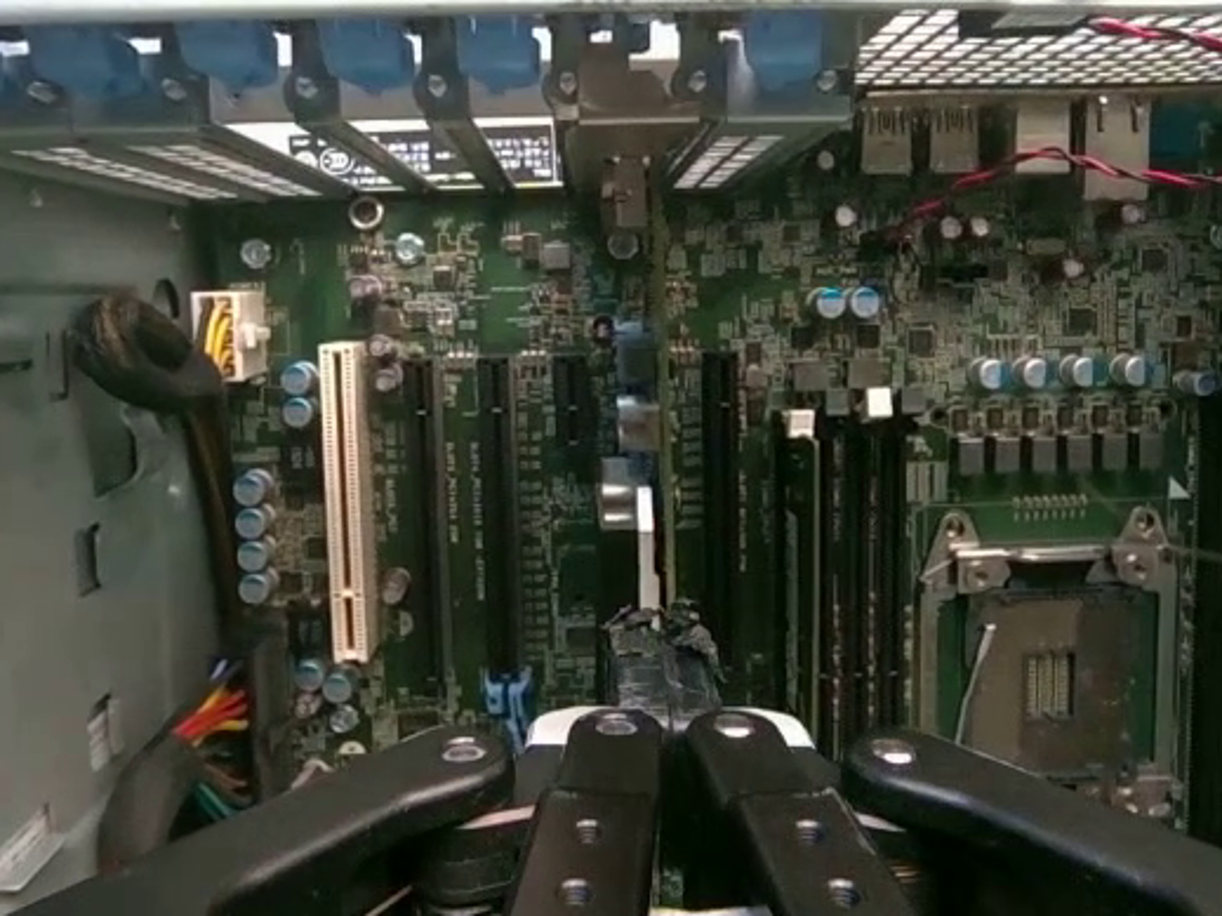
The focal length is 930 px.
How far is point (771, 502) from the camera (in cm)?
26.1
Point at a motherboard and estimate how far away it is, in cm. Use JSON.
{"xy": [879, 439], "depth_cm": 25.7}
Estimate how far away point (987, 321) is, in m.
0.260
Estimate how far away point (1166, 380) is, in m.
0.263
